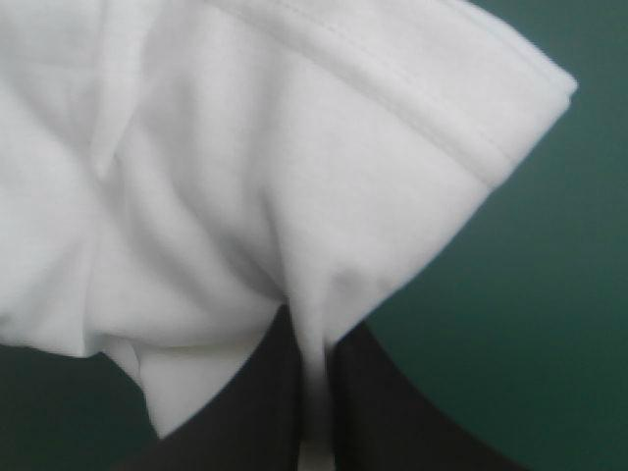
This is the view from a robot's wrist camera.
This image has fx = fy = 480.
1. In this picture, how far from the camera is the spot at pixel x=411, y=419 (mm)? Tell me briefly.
Around 73 millimetres.
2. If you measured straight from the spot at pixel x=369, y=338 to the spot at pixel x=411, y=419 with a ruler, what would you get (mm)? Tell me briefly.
28 millimetres or so.
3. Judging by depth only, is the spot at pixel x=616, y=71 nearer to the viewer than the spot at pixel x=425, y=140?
Nope
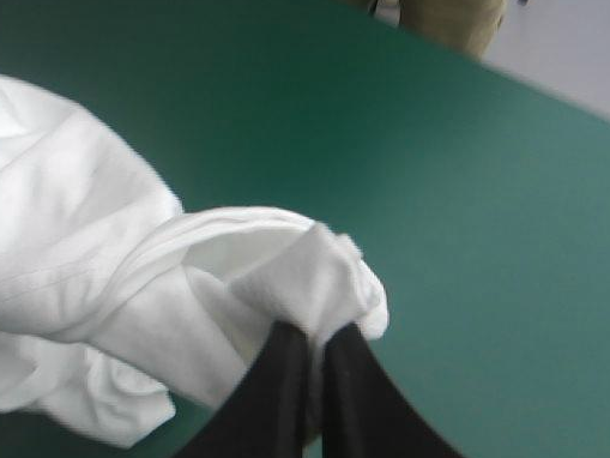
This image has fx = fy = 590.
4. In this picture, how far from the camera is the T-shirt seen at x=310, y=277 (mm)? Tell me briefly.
Around 120 millimetres.
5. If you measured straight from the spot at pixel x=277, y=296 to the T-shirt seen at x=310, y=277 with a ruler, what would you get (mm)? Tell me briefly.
8 millimetres or so.
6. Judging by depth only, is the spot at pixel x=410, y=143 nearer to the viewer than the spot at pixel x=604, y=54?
Yep
